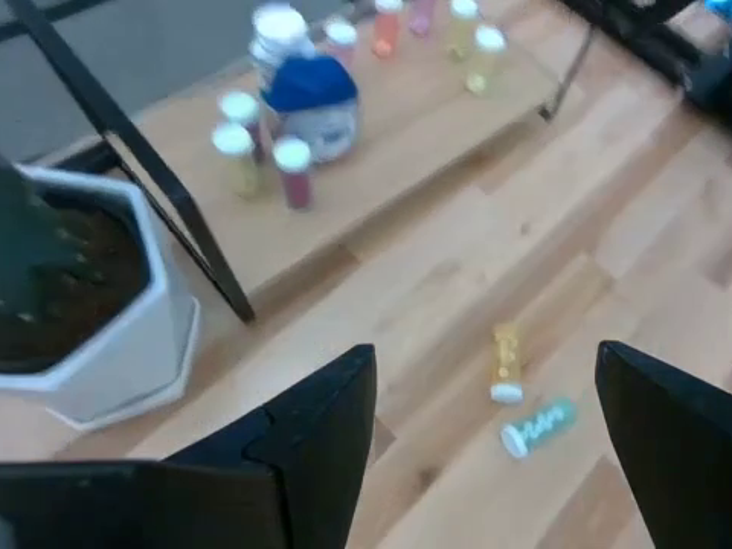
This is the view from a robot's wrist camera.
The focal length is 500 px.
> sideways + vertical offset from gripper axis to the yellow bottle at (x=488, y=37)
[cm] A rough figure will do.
3 cm right; 11 cm up.
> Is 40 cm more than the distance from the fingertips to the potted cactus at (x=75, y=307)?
Yes.
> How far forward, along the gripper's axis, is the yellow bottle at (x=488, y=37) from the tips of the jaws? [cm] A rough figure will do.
41 cm.
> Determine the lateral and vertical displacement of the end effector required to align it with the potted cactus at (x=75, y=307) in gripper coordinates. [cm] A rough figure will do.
22 cm left; 5 cm down.
